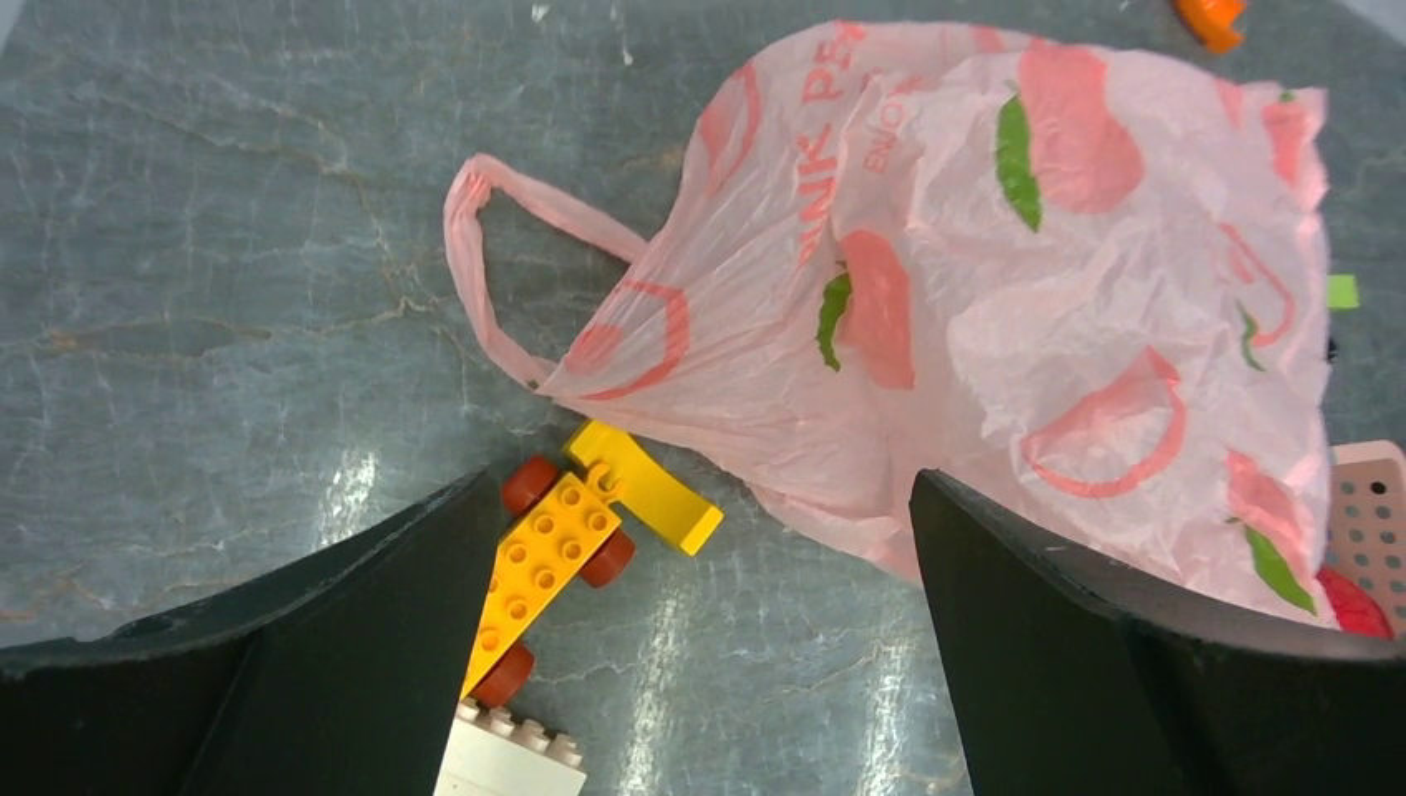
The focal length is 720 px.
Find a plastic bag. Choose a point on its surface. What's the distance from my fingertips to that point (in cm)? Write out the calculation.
Where the fingertips would meet: at (704, 489), depth ≈ 14.9 cm
Plastic bag: at (979, 274), depth ≈ 23.2 cm
Forward = object depth - fingertip depth = 23.2 - 14.9 = 8.3 cm
Right of the fingertips ≈ 8.8 cm
Down from the fingertips ≈ -5.9 cm
Straight-line distance = √(forward² + right² + down²) = √(8.3² + 8.8² + (-5.9)²) = 13.5 cm
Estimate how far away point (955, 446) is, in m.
0.24
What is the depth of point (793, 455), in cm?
29.8
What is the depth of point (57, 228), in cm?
27.7
